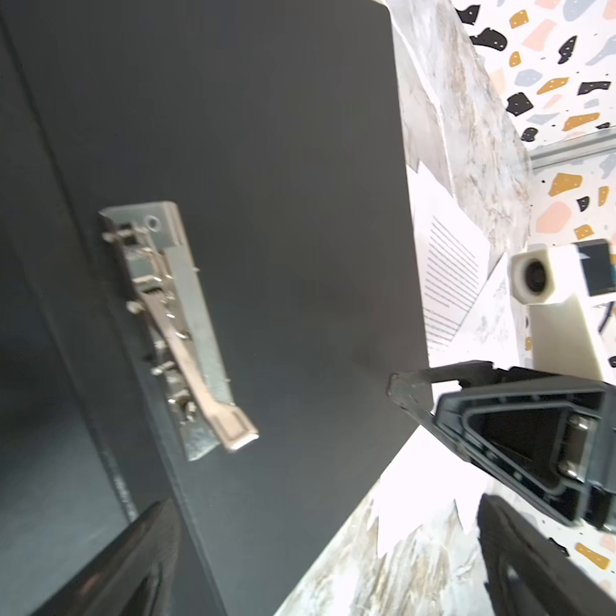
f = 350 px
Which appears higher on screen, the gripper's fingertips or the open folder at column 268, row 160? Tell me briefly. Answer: The open folder at column 268, row 160 is higher in the 2D image.
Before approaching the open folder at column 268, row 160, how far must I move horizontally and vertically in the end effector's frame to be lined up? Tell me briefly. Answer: It's 2.7 centimeters left and 7.8 centimeters up.
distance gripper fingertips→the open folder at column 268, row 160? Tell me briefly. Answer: I estimate 15.4 centimeters.
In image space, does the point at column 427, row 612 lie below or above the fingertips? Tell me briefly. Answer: The point at column 427, row 612 appears below the fingertips in the 2D image.
